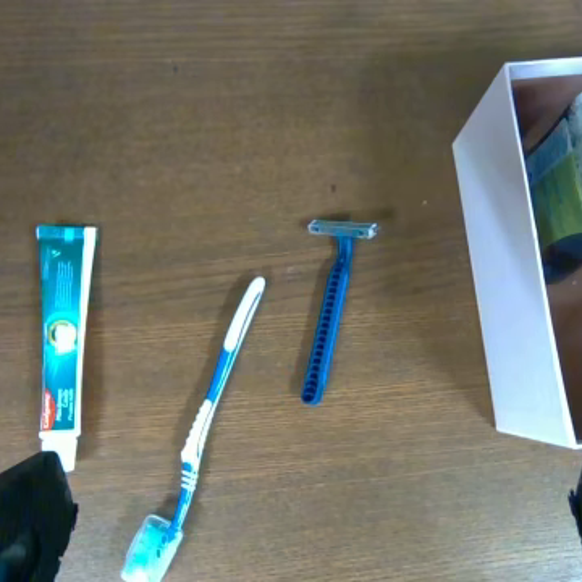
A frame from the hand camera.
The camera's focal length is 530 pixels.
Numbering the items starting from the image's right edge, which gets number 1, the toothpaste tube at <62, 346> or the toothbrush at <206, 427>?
the toothbrush
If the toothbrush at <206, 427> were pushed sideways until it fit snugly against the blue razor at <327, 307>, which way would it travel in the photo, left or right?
right
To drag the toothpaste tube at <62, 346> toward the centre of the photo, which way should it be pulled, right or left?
right
